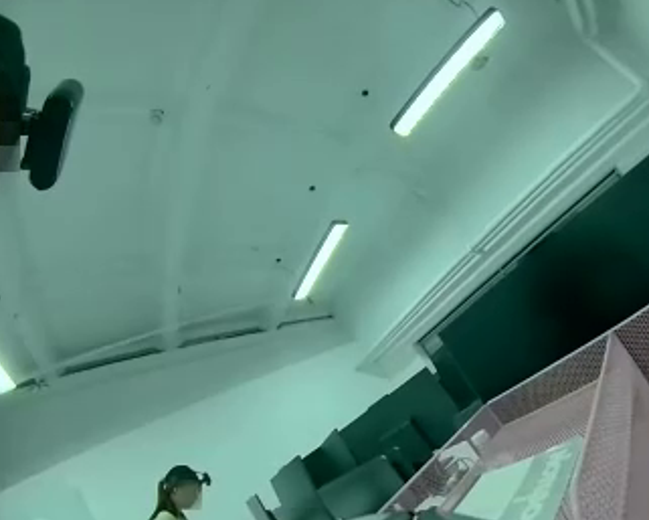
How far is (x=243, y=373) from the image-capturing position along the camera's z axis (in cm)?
371.3

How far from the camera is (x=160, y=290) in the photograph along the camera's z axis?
317.9 centimetres

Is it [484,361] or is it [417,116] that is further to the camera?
[417,116]

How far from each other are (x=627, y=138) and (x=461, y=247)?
2.098 m

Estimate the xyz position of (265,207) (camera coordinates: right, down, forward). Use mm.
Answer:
(-568, -510, 3159)

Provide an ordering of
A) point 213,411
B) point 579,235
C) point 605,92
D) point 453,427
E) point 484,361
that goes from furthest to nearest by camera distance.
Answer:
point 213,411
point 605,92
point 453,427
point 484,361
point 579,235

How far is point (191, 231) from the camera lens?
9.546 ft

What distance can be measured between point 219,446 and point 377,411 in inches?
100.57

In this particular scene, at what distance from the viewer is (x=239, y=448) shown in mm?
2940

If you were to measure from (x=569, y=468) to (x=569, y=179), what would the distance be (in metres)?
3.295

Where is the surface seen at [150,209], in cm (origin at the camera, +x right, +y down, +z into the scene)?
(-139.2, -44.5, 253.6)

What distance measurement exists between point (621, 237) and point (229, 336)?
429.2cm

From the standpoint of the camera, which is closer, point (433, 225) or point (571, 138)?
point (571, 138)

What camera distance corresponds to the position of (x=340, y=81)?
2504 mm

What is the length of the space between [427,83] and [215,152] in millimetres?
1632

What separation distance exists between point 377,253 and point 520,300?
12.336 ft

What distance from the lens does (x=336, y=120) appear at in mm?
2767

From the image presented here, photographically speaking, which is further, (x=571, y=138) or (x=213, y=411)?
(x=213, y=411)

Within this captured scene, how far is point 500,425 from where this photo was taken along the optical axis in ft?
1.158

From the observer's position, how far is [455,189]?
10.672ft

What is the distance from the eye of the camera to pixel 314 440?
10.635 ft

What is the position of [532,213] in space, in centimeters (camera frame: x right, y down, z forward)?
(203.6, -58.9, 269.1)

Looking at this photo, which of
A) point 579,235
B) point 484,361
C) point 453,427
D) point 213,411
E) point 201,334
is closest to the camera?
point 579,235
